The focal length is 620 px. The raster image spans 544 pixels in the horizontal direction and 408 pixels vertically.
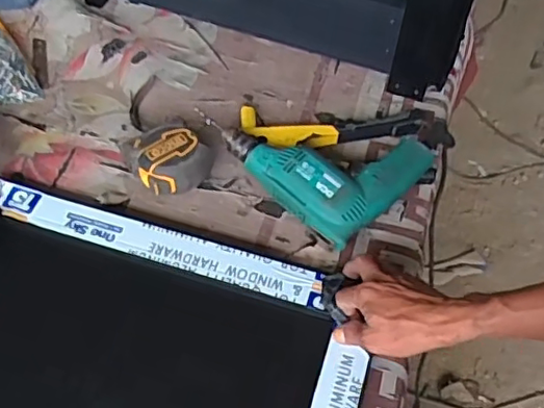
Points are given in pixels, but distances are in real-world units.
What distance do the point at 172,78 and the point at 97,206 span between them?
0.217 m

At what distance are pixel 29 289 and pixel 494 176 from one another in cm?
136.1

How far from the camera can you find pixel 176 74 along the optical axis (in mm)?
814

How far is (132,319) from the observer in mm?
616

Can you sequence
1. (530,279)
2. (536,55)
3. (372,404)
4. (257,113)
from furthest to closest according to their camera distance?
1. (536,55)
2. (530,279)
3. (257,113)
4. (372,404)

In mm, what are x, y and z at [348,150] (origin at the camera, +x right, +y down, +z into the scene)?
(95, -66, 771)

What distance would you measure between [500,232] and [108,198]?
1.172 metres

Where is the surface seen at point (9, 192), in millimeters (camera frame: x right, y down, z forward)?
(-286, -13, 682)

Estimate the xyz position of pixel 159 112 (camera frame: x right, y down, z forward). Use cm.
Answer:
(-14.0, -11.3, 77.7)

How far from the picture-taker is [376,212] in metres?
0.666

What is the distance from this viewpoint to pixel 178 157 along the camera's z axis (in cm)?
67.5

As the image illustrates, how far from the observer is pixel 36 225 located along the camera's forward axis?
666 mm

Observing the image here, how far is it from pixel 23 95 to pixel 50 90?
0.038 m

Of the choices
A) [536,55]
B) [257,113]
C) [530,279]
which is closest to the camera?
[257,113]

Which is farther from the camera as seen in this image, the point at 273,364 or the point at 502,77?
the point at 502,77

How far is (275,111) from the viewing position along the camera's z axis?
79.8 cm

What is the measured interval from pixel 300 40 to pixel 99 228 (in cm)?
35.2

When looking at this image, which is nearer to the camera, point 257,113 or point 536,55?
point 257,113

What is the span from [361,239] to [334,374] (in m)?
0.163

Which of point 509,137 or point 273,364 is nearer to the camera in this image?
point 273,364

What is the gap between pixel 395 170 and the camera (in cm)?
67.9

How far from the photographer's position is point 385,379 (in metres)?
0.592

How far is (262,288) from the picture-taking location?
62.9 cm
